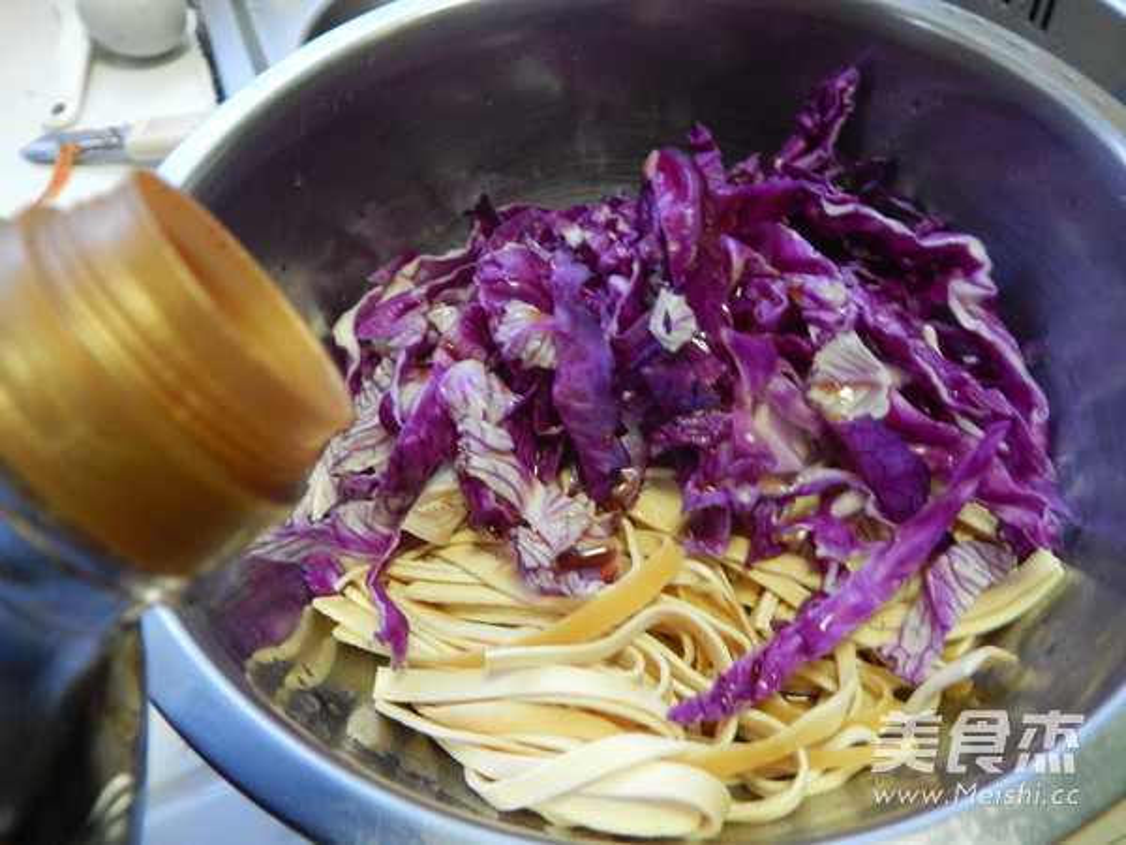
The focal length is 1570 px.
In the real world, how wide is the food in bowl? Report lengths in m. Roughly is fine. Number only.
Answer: 0.16
